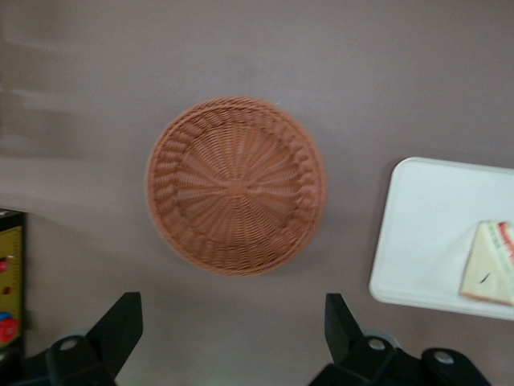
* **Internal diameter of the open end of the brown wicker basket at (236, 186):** 273 millimeters
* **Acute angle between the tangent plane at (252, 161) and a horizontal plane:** 2 degrees
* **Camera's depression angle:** 80 degrees
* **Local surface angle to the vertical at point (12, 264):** 0 degrees
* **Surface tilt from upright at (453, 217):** 90 degrees
